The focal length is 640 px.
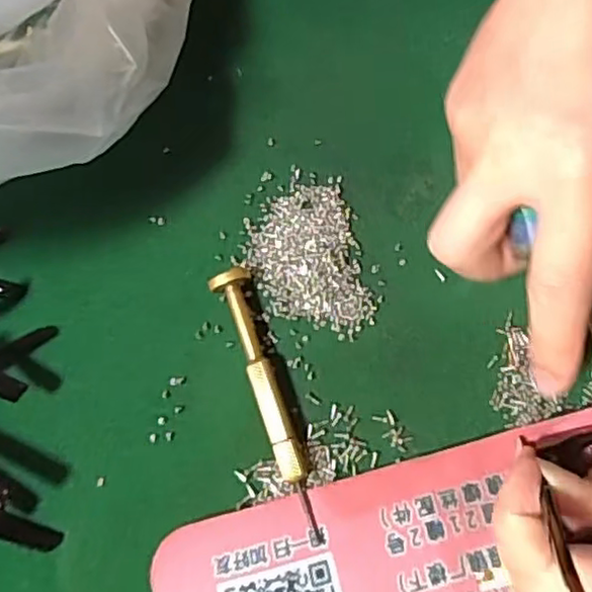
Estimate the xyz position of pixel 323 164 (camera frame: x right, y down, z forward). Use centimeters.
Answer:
(1.1, -5.5, 25.9)

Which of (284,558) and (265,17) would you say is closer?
(284,558)

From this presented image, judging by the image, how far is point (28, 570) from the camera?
240 mm

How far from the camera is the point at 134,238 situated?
0.842 feet

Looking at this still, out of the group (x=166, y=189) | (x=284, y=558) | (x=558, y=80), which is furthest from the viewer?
(x=166, y=189)

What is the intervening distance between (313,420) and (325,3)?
0.589 ft

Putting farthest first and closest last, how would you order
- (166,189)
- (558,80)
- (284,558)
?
(166,189) > (284,558) > (558,80)

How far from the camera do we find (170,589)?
0.771 ft

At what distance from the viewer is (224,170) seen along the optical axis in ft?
0.854

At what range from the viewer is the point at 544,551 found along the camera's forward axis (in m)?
0.187

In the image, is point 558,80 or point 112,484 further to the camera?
point 112,484

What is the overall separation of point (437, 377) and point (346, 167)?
0.293 feet

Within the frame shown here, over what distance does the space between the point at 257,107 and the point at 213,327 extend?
9.3 cm

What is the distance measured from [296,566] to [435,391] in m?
0.075

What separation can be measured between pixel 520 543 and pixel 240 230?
142 millimetres

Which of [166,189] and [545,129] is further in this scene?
[166,189]

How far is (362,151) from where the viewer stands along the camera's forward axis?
26.1 centimetres

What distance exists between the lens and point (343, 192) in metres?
0.258

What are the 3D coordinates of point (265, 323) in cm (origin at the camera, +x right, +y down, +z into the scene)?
(-1.1, 0.9, 25.0)

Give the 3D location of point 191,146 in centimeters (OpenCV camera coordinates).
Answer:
(-4.3, -6.3, 26.1)

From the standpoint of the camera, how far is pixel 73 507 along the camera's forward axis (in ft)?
0.799

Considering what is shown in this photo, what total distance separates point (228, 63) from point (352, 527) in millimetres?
187

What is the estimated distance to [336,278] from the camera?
24.9 centimetres
